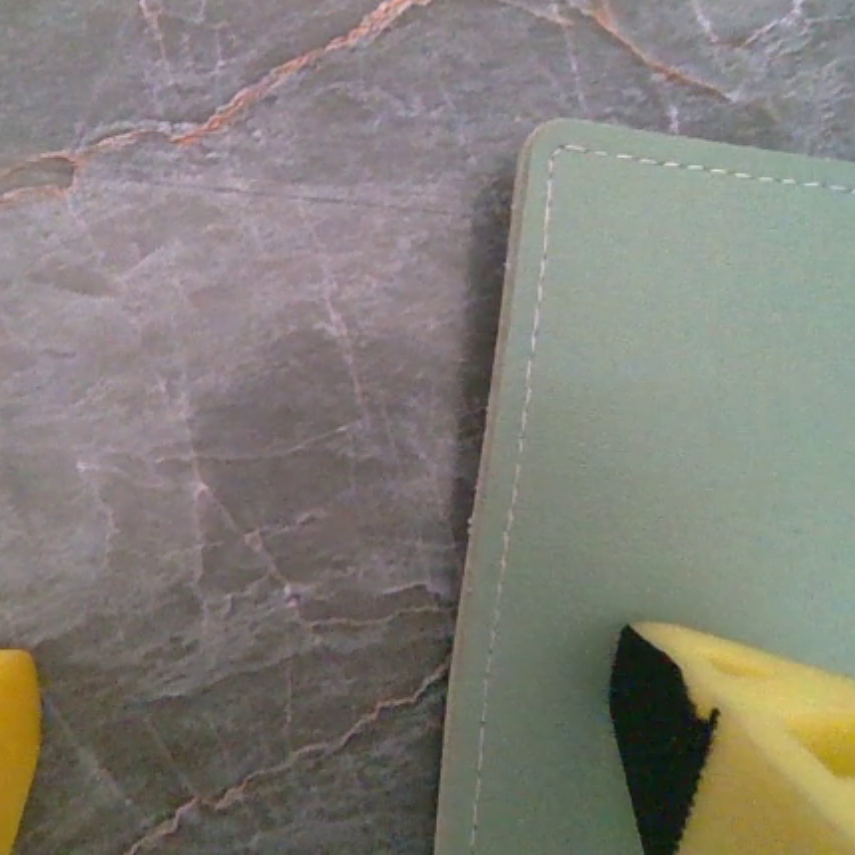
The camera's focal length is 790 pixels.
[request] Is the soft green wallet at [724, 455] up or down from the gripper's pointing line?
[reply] up
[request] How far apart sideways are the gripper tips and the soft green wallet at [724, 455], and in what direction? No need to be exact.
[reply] right 5 centimetres
